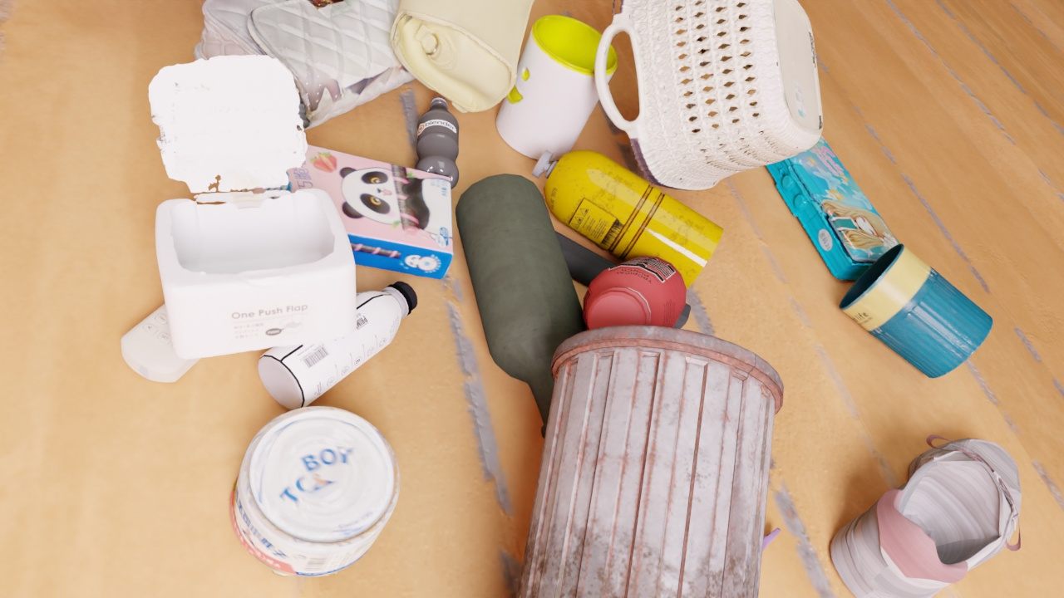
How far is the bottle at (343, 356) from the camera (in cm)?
49.3
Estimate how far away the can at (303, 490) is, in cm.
42.1
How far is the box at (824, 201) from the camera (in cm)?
84.3
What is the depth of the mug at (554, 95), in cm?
70.8
